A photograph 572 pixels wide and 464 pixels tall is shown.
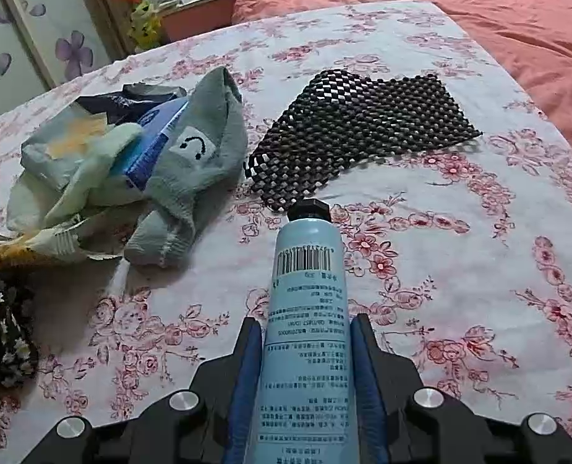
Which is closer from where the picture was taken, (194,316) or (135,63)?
(194,316)

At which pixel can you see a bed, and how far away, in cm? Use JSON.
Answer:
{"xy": [525, 18], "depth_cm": 86.8}

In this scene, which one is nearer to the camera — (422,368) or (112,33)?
(422,368)

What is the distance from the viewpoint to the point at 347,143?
190mm

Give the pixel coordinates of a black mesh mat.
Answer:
[358,129]

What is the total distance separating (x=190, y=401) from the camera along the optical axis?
0.246 feet

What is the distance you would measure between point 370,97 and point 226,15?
182.8 centimetres

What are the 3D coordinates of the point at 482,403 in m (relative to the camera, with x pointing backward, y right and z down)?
(-0.101, 0.062, 0.055)

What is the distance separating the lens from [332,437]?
91 millimetres

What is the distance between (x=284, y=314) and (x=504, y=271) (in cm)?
8.6

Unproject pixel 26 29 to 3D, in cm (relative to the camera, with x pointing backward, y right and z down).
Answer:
(-117.1, -111.6, -85.2)

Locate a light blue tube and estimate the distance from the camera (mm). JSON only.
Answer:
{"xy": [308, 364], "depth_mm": 102}

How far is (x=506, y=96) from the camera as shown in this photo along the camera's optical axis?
7.85 inches

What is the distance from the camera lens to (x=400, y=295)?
134 millimetres

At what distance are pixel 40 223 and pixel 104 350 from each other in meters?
0.10

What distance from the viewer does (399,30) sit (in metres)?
0.29

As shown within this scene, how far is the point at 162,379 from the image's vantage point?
13.1 centimetres

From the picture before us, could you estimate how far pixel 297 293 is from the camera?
11.8 cm

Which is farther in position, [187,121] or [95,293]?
[187,121]

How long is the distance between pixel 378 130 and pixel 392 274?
88mm
